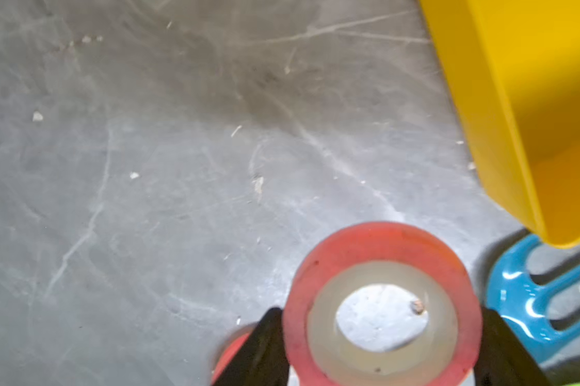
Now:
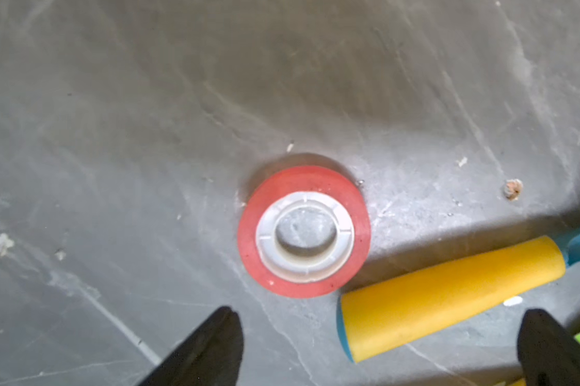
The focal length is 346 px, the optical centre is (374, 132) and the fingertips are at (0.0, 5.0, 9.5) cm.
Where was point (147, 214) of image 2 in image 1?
out of view
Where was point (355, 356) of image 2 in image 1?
out of view
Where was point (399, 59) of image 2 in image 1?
[303, 239]
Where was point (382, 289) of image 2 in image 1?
out of view
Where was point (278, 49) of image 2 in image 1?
[215, 257]
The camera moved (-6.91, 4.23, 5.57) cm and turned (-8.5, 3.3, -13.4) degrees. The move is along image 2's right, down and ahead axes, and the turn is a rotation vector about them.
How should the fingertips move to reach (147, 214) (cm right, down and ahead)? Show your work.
Same point in image 1: out of view, so can't triangulate
Depth by eye ≈ 14.0 cm
Right of the camera ≈ -9.2 cm
Down from the camera ≈ 3.1 cm
Offset = (right, down, depth) - fingertips = (-9.2, 3.1, 14.0) - (0.0, 5.0, 9.5) = (-9.2, -1.9, 4.5) cm
If I closed now, would that point be between the fingertips? no
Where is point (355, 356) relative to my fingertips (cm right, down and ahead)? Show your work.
Same point in image 1: out of view, so can't triangulate
Depth by eye ≈ 14.1 cm
Right of the camera ≈ -0.8 cm
Down from the camera ≈ 8.6 cm
Offset = (right, down, depth) - fingertips = (-0.8, 8.6, 14.1) - (0.0, 5.0, 9.5) = (-0.8, 3.6, 4.6) cm
If I closed now, would that point be between the fingertips? no
